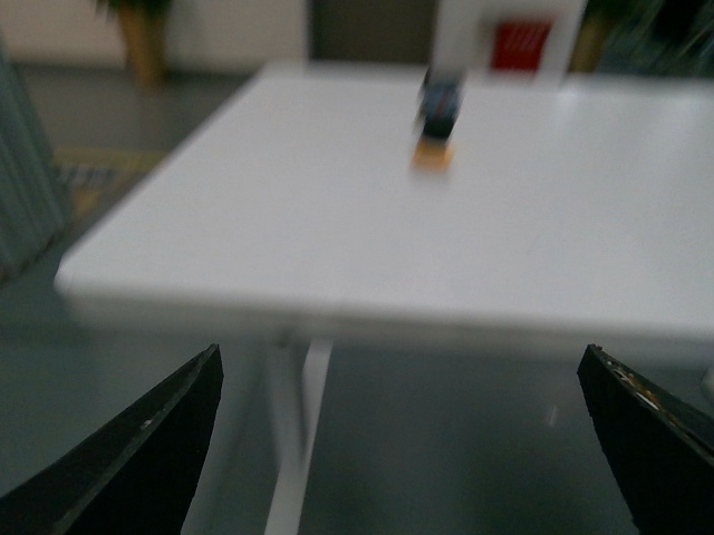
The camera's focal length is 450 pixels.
- the point at (425, 140) camera depth: 15.4 inches
- measured depth of the point at (75, 280): 10.4 inches
- true distance the point at (75, 280) to the point at (436, 175): 10.4 inches
- the point at (608, 441) camera depth: 3.5 inches
- distant one of the point at (354, 299), the point at (103, 450): the point at (354, 299)
- depth at the point at (360, 300): 9.8 inches
- camera-to-point at (436, 175) distance: 14.0 inches
